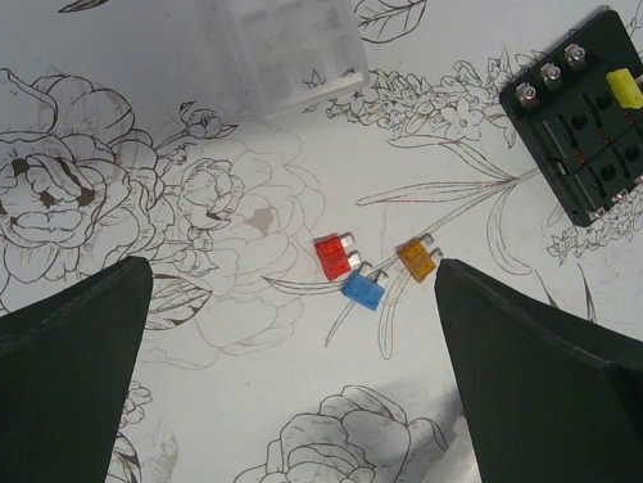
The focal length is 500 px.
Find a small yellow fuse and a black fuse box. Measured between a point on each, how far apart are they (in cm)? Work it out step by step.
Small yellow fuse: pixel (415, 256), depth ≈ 24.6 cm
Black fuse box: pixel (585, 109), depth ≈ 22.9 cm
Offset in the image plane ≈ 10.2 cm
Depth offset = 24.6 - 22.9 = 1.7 cm
Total distance = √(offset in the image plane² + depth offset²) = √(10.2² + 1.7²) = 10.3 cm
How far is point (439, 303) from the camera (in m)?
0.147
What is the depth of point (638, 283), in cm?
27.6
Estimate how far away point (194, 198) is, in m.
0.225
